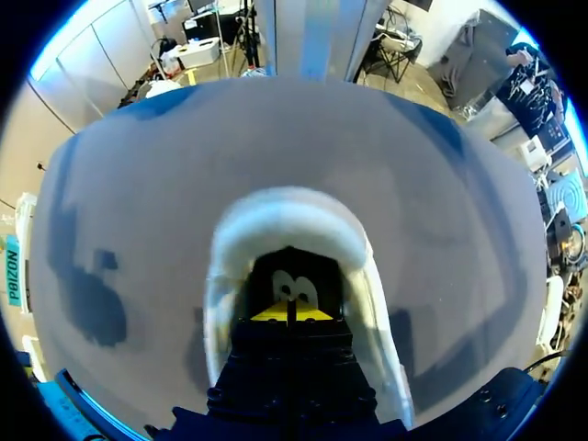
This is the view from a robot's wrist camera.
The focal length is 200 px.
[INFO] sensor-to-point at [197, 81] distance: 126.5 centimetres
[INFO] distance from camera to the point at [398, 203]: 17.8 centimetres
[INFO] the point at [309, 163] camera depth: 18.5 centimetres
